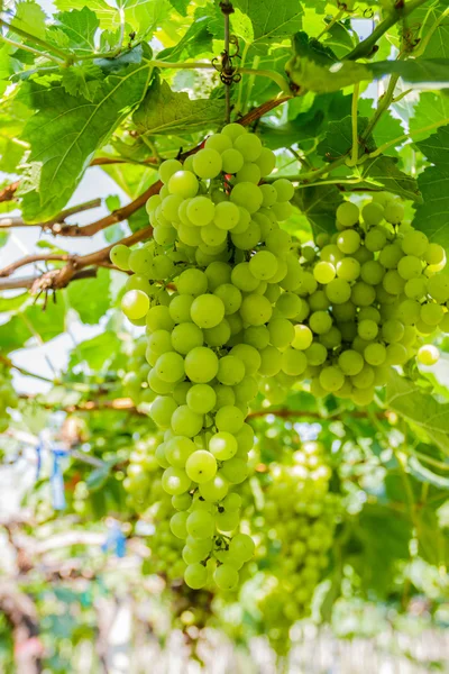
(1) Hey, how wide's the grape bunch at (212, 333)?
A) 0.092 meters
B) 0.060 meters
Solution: A
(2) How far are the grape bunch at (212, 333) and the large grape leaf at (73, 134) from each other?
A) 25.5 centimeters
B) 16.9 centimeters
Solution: B
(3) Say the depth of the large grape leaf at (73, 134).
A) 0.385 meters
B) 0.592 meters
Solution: B
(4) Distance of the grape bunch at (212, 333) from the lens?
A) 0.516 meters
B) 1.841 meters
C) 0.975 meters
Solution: A
